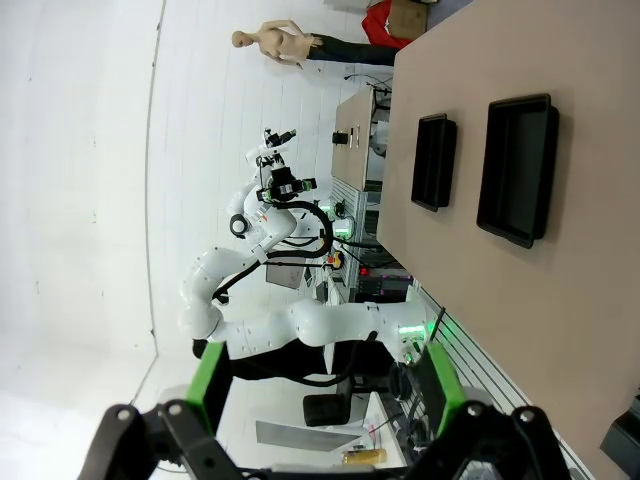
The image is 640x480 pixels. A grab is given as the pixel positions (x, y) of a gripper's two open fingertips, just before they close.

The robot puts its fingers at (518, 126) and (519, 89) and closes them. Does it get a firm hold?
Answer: Yes

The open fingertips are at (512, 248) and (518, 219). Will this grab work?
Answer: Yes

